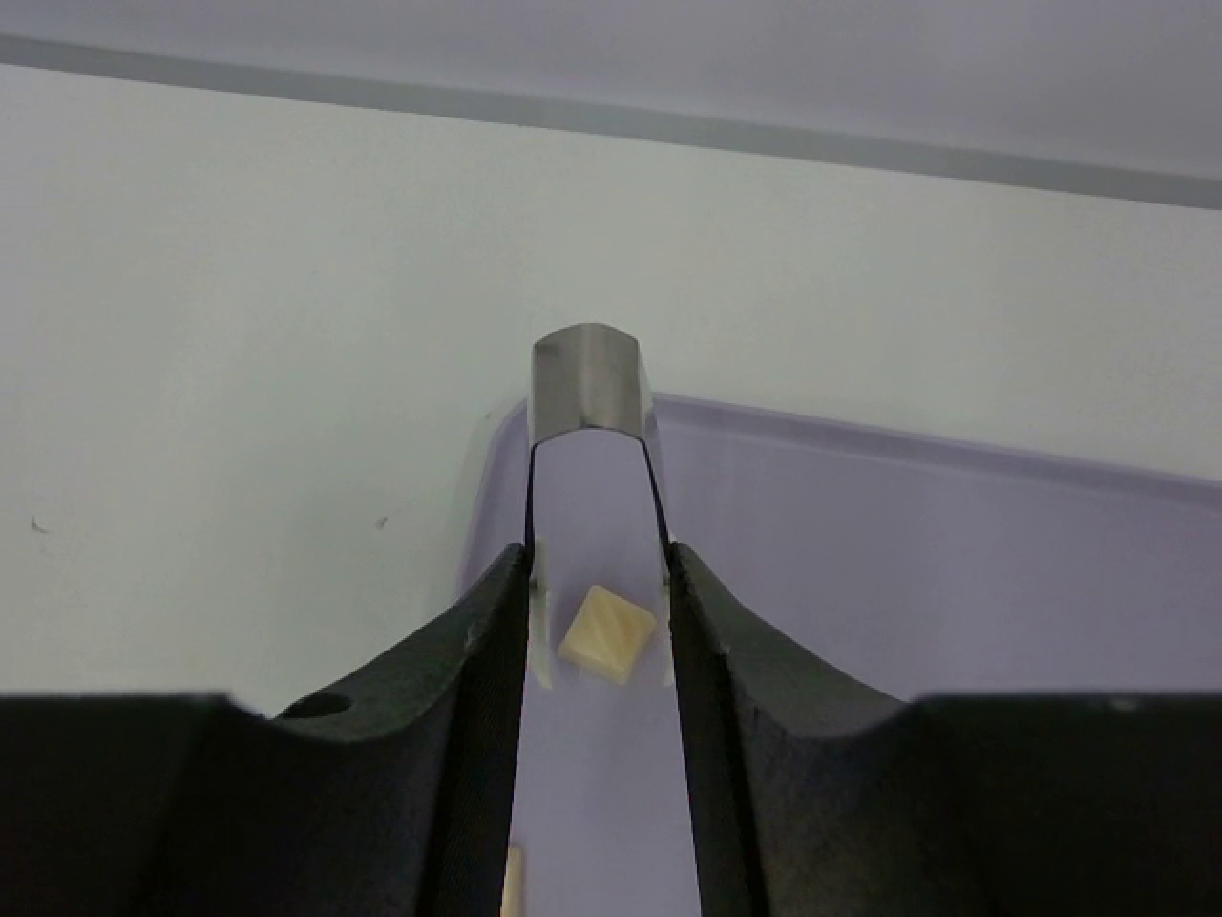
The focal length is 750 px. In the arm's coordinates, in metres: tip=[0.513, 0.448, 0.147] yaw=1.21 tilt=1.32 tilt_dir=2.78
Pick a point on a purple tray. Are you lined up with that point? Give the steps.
Purple tray: pixel (930, 564)
Spot straight below the gripper: (597, 668)
Offset right in the picture ≈ 0.124 m
Offset up in the picture ≈ 0.038 m
Picture right, in the arm's axes = (cos(yaw), sin(yaw)) = (cos(1.21), sin(1.21)) = (0.353, 0.936)
Picture up, in the arm's axes = (-sin(yaw), cos(yaw)) = (-0.936, 0.353)
Move = offset right × picture right + offset up × picture up = 0.124 × (0.353, 0.936) + 0.038 × (-0.936, 0.353) = (0.008, 0.129) m
Goal = tip + move = (0.513, 0.448) + (0.008, 0.129) = (0.521, 0.577) m
Distance to move = √(0.008² + 0.129²) = 0.129 m
Lined up (within 0.02 m)? 0.129 ≥ 0.02, so no
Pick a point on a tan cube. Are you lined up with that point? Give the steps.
Tan cube: pixel (608, 631)
Spot straight below the gripper: (597, 668)
Offset right in the picture ≈ 0.004 m
Offset up in the picture ≈ 0.012 m
Picture right, in the arm's axes = (cos(yaw), sin(yaw)) = (cos(1.21), sin(1.21)) = (0.353, 0.936)
Picture up, in the arm's axes = (-sin(yaw), cos(yaw)) = (-0.936, 0.353)
Move = offset right × picture right + offset up × picture up = 0.004 × (0.353, 0.936) + 0.012 × (-0.936, 0.353) = (-0.010, 0.008) m
Goal = tip + move = (0.513, 0.448) + (-0.010, 0.008) = (0.503, 0.456) m
Distance to move = √((-0.010)² + 0.008²) = 0.013 m
Lined up (within 0.02 m)? 0.013 < 0.02, so yes
